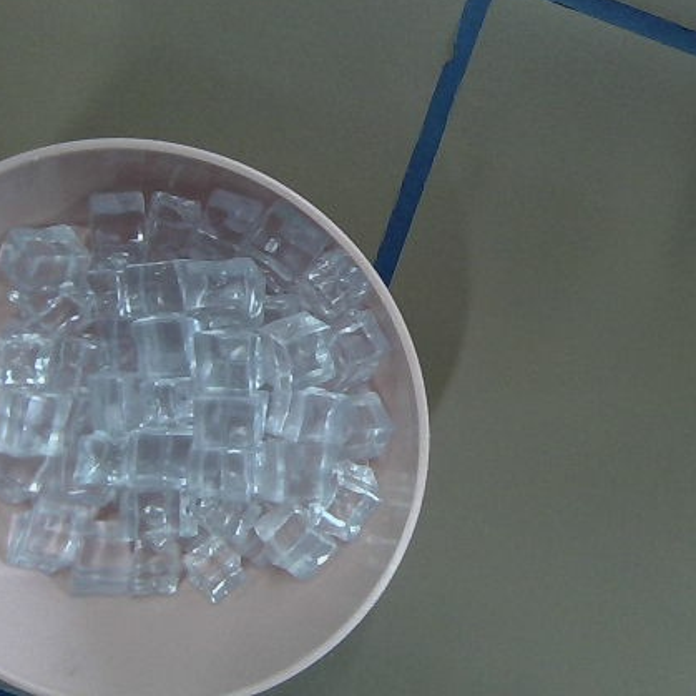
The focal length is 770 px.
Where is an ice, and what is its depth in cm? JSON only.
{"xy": [213, 563], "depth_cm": 32.2}
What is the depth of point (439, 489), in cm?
36.6
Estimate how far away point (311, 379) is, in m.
0.305
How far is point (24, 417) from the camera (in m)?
0.298
